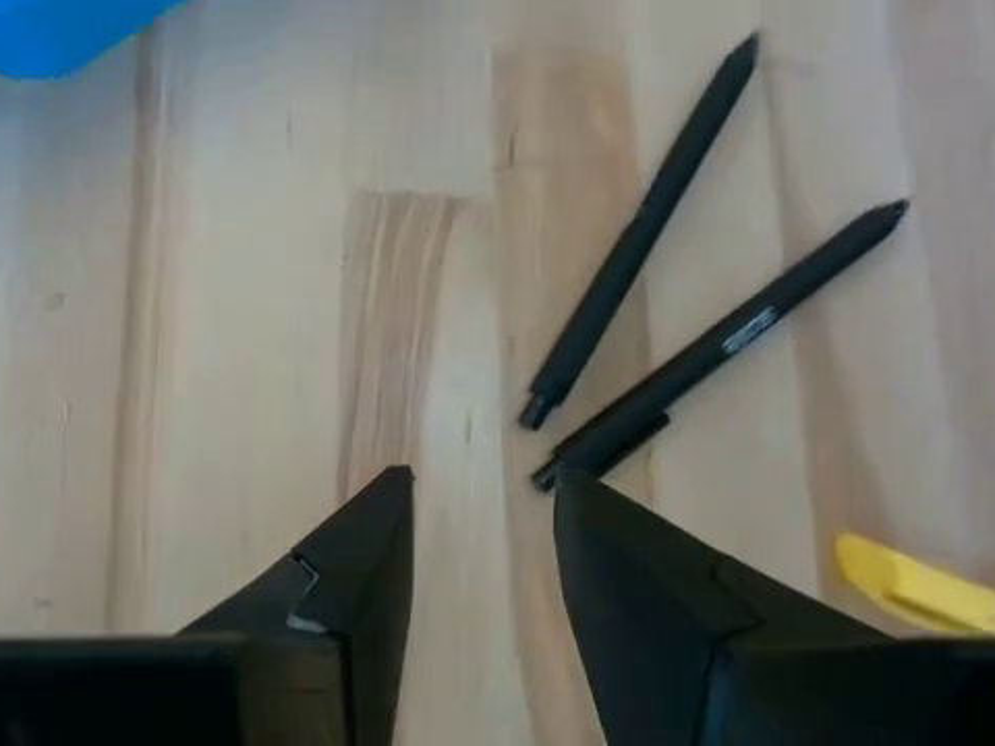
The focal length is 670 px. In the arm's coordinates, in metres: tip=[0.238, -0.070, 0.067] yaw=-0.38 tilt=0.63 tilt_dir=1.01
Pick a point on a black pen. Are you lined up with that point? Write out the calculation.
Black pen: pixel (629, 423)
Spot straight below the gripper: (431, 521)
Gap right in the image ≈ 0.052 m
Gap up in the image ≈ 0.025 m
Image right, in the arm's axes = (cos(yaw), sin(yaw)) = (cos(-0.38), sin(-0.38)) = (0.929, -0.371)
Image up, in the arm's axes = (-sin(yaw), cos(yaw)) = (0.371, 0.929)
Move = gap right × image right + gap up × image up = 0.052 × (0.929, -0.371) + 0.025 × (0.371, 0.929) = (0.058, 0.004) m
Target = tip + move = (0.238, -0.070) + (0.058, 0.004) = (0.296, -0.066) m
Distance to move = √(0.058² + 0.004²) = 0.058 m
Lined up (within 0.02 m)? 0.058 ≥ 0.02, so no
